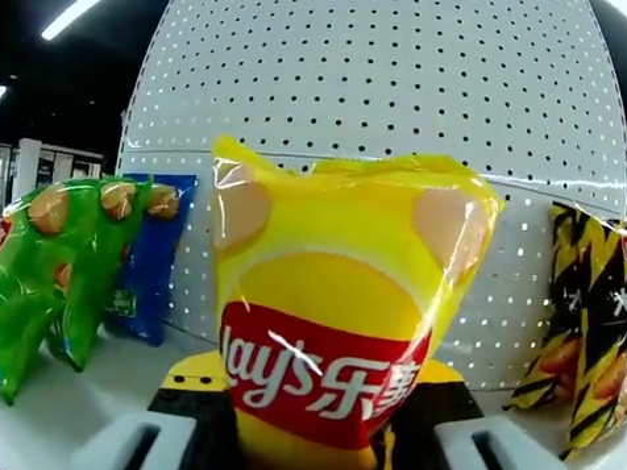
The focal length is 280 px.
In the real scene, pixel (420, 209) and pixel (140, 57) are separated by 307.7 cm, point to point.
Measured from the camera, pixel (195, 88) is 28.7 cm away.
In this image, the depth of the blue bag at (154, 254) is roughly 25.9 cm.
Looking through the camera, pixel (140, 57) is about 192.3 cm away.
